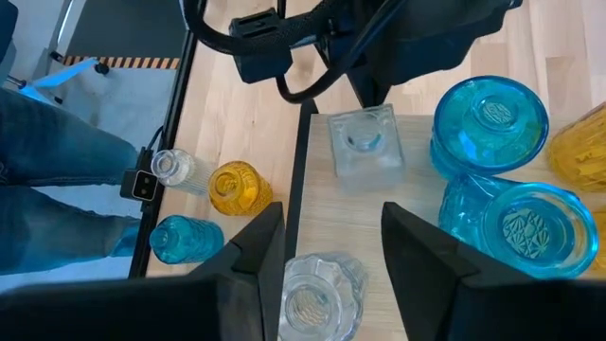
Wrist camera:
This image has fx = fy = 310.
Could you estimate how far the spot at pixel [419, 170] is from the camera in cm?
Depth: 28.4 cm.

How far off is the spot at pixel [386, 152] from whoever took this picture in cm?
The camera is 22.8 cm from the spot at pixel [386, 152].

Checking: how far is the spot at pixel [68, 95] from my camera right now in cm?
I'd say 177.5 cm.

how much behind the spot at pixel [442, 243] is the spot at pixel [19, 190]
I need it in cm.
Looks like 58.9 cm.

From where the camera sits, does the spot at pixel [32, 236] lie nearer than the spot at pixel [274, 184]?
nope

